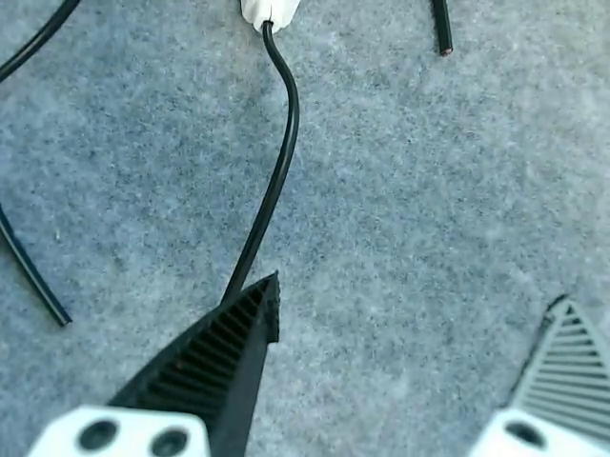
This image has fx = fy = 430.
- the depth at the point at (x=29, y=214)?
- It's 0.226 m away.
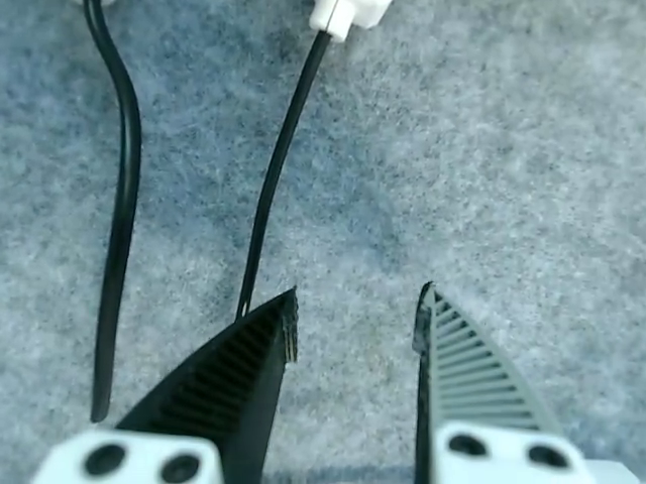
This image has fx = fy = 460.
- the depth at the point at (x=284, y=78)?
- It's 0.167 m away.
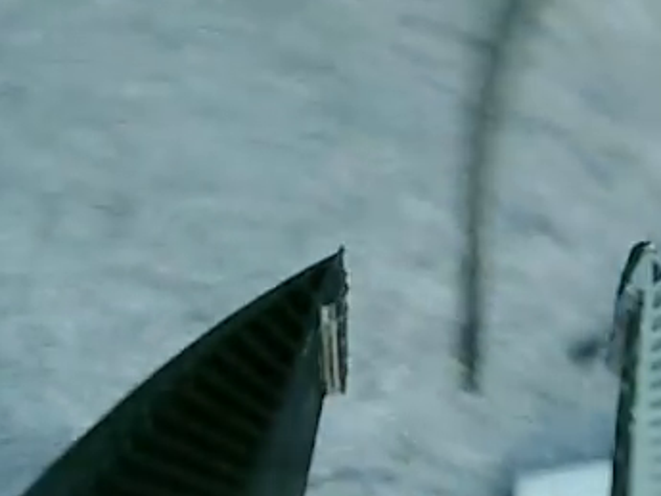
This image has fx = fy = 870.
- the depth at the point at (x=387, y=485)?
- It's 0.257 m away.
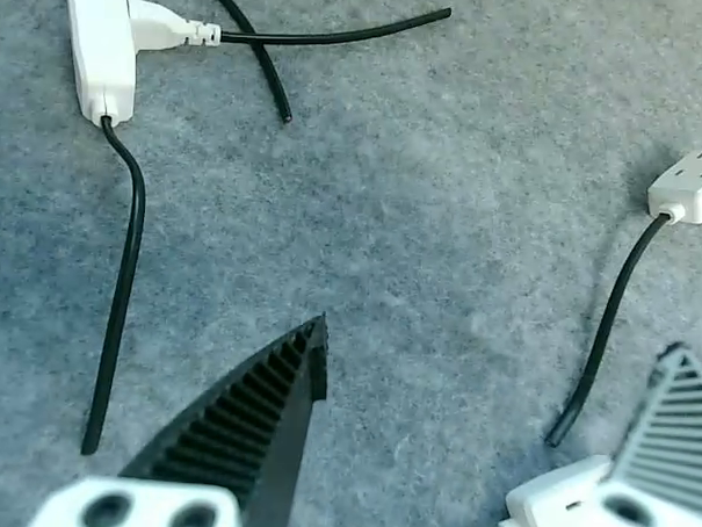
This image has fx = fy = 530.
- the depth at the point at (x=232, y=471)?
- It's 0.087 m away.
